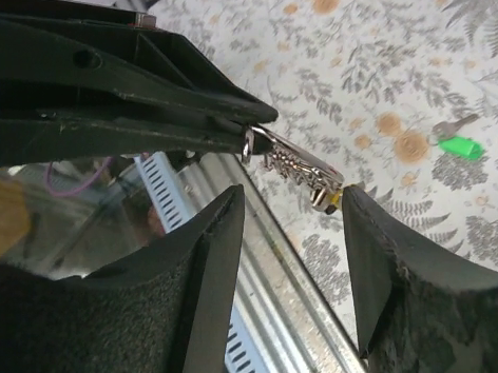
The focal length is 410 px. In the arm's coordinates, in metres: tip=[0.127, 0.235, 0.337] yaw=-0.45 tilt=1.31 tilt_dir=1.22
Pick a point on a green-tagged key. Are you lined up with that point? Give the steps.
Green-tagged key: pixel (460, 144)
Spot straight below the gripper: (400, 279)
Gap right in the image ≈ 0.079 m
Gap up in the image ≈ 0.142 m
Image right, in the arm's axes = (cos(yaw), sin(yaw)) = (cos(-0.45), sin(-0.45)) = (0.900, -0.435)
Image up, in the arm's axes = (-sin(yaw), cos(yaw)) = (0.435, 0.900)
Move = gap right · image right + gap up · image up = 0.079 · (0.900, -0.435) + 0.142 · (0.435, 0.900) = (0.133, 0.093) m
Target = tip + move = (0.127, 0.235) + (0.133, 0.093) = (0.260, 0.328) m
Length of the move = √(0.133² + 0.093²) = 0.162 m
Lined up (within 0.02 m)? 0.162 ≥ 0.02, so no
